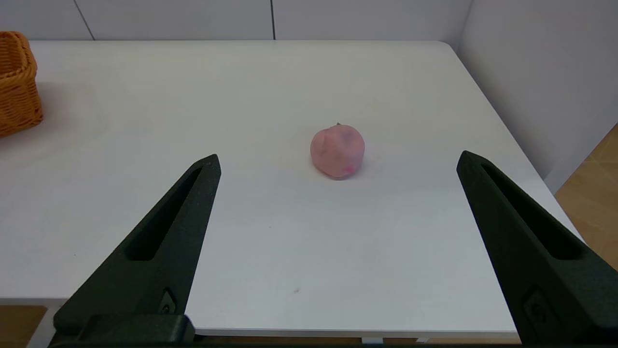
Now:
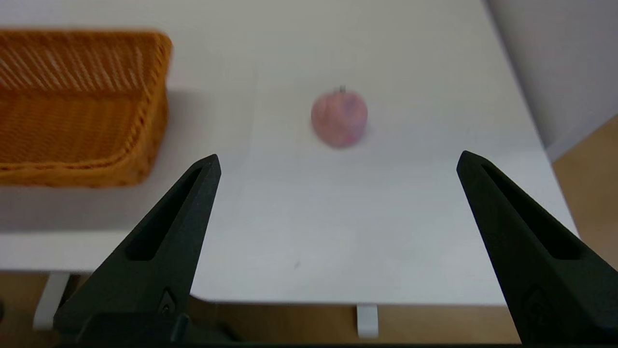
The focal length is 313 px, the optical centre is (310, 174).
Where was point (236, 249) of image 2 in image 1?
[227, 277]
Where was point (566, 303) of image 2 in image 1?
on the gripper
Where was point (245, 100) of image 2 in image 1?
[245, 138]
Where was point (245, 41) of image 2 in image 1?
[248, 90]
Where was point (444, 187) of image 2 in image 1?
[447, 214]
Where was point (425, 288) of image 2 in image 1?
[437, 319]
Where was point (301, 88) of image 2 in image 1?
[300, 128]
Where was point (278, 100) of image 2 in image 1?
[277, 138]
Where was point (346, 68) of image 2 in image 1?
[343, 112]
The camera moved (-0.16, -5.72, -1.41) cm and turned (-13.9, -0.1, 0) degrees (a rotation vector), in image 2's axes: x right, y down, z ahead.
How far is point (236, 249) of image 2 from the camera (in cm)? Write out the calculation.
In image 1: (227, 277)
Lens distortion: small
With the camera's turn undone = (227, 277) rotated by (13.9, 0.1, 0) degrees = (232, 198)
Parallax in y = 198 - 249 = -51 px
Pixels from centre = 198 - 174 = 24 px
Depth = (focal length * move down - pixels from centre * move ahead) / parallax = (313 * (-5.72) - 24 * (-1.41)) / (-51) = (-1790.36 - (-33.84)) / (-51) = -1756.52 / (-51) = 34.4 cm
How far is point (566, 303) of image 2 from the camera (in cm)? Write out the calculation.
In image 1: it moves with the camera, so can't triangulate
Depth by eye ≈ 6.9 cm
